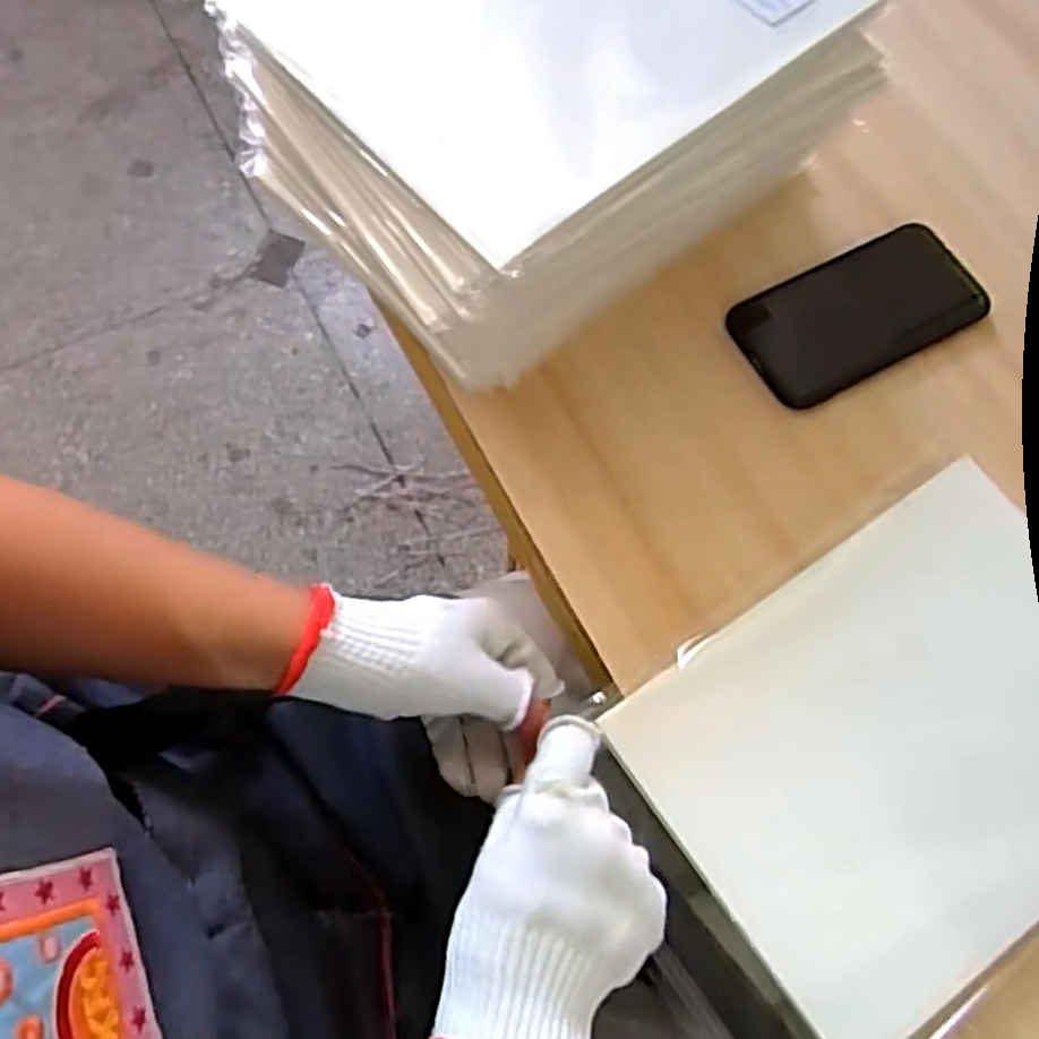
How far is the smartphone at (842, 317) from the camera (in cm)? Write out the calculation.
Edges: (752, 367), (961, 263)
Real size across the view: about 14.0 cm
Size in the image = sqrt((961 - 752)^2 + (367 - 263)^2) = 233 px
Focal length: about 890 px
Distance = focal length * real size / size in the image = 890 * 14.0 / 233 = 53.5 cm
